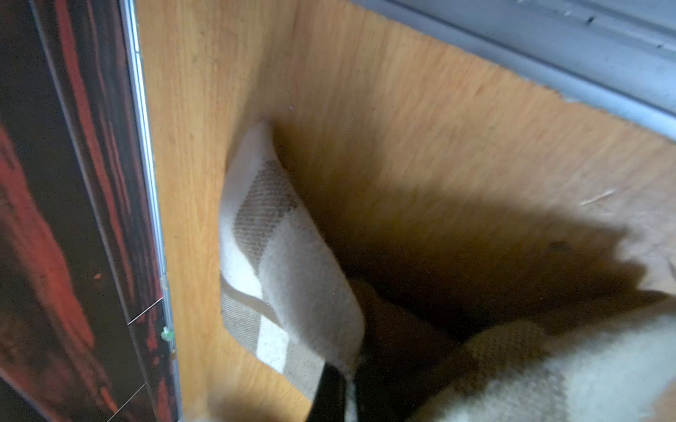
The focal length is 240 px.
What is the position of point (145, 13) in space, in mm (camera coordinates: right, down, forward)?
(-145, -136, 175)

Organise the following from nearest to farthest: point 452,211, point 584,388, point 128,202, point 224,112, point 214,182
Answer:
point 584,388 → point 452,211 → point 224,112 → point 214,182 → point 128,202

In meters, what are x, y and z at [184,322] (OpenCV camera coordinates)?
(-0.247, 0.168, 0.375)

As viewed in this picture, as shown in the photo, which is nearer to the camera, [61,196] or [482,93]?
[482,93]

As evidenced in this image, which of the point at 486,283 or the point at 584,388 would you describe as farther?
the point at 486,283

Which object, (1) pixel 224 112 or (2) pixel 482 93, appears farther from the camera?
(1) pixel 224 112

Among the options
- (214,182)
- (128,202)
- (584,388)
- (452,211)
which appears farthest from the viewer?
(128,202)

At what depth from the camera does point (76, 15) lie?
0.187m

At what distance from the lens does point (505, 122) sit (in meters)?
0.103

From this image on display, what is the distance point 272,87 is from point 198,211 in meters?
0.157

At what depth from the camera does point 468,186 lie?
11.8 centimetres

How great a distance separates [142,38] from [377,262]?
0.793 ft

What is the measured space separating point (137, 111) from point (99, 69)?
42mm

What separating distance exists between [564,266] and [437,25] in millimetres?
119

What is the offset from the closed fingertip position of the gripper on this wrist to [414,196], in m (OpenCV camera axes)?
(0.041, -0.057, 0.037)

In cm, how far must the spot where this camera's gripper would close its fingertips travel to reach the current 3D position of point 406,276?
7.3

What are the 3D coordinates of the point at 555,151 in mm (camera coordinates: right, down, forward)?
(90, -23, 99)

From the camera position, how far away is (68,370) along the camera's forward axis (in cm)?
33.4

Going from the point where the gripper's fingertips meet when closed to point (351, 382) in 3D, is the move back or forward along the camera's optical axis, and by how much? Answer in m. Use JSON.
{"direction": "back", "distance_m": 0.025}

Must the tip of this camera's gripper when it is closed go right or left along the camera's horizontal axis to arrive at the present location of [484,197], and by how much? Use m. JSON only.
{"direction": "right", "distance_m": 0.071}

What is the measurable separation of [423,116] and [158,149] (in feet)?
0.816

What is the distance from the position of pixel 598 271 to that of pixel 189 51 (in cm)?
26.7

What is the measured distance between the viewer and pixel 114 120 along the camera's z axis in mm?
241

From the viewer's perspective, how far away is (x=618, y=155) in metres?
0.091

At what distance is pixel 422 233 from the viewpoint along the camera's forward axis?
0.138 meters

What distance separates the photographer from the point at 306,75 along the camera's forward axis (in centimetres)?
13.5

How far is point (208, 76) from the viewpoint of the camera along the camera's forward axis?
169 millimetres
